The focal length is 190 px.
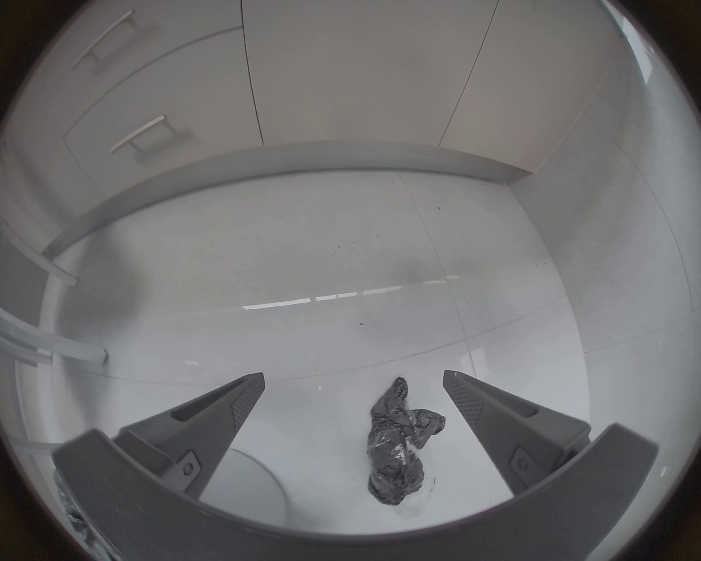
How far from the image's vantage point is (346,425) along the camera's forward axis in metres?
0.24

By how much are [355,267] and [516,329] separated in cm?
38.0

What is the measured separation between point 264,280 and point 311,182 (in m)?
0.27

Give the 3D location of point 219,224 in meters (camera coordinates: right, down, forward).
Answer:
(-0.284, -0.122, 0.349)

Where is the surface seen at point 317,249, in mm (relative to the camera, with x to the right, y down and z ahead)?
(-62, -59, 347)

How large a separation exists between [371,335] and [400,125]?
1.325ft

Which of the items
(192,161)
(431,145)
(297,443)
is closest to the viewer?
(297,443)

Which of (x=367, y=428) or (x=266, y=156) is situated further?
(x=266, y=156)

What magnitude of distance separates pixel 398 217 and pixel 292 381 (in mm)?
377

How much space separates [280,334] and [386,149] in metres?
0.46

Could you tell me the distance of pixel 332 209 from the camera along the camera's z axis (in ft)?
1.28

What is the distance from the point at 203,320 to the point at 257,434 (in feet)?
0.67

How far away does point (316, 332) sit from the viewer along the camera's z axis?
0.29 meters

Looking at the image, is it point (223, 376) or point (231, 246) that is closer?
point (223, 376)

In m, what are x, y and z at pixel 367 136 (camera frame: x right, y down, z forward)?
(0.034, -0.292, 0.325)

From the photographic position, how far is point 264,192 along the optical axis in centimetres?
39.6

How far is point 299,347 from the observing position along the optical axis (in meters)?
0.28

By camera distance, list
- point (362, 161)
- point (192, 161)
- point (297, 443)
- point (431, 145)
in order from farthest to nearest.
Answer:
point (362, 161)
point (431, 145)
point (192, 161)
point (297, 443)

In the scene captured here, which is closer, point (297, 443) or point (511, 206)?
point (297, 443)

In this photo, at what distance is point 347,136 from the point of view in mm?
320

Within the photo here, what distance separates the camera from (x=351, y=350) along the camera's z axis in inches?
11.15

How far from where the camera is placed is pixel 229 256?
32.3 centimetres

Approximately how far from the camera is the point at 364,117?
286 millimetres
